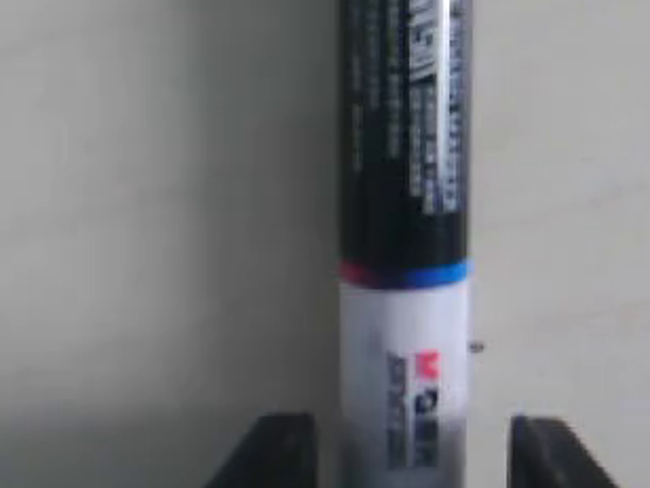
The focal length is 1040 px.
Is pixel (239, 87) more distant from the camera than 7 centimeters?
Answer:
yes
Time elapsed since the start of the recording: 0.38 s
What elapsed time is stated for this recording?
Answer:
0.38 s
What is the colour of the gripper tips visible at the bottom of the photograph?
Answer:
Black or dark grey
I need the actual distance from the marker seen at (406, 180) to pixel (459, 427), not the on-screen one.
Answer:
Roughly 3.0 centimeters.
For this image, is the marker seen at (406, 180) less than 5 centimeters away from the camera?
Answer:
no
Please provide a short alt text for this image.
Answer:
A blurry close-up shows a cylindrical, pen-like object with printed text against a pale surface, with two dark gripper tips at the bottom edge.
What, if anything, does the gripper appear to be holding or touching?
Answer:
The gripper does not appear to be holding anything, as its two tips are open with visible space on either side of the cylindrical object.
